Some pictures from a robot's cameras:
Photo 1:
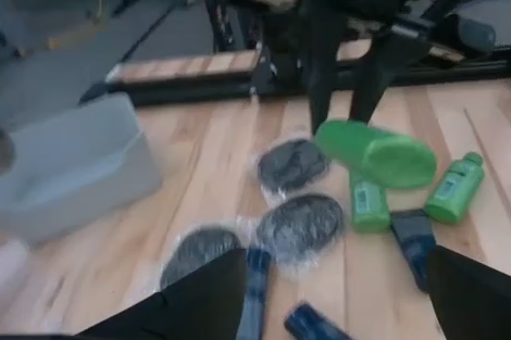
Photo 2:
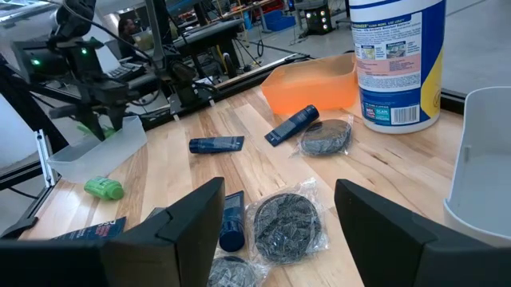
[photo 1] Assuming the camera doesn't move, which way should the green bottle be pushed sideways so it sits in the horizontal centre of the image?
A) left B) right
A) left
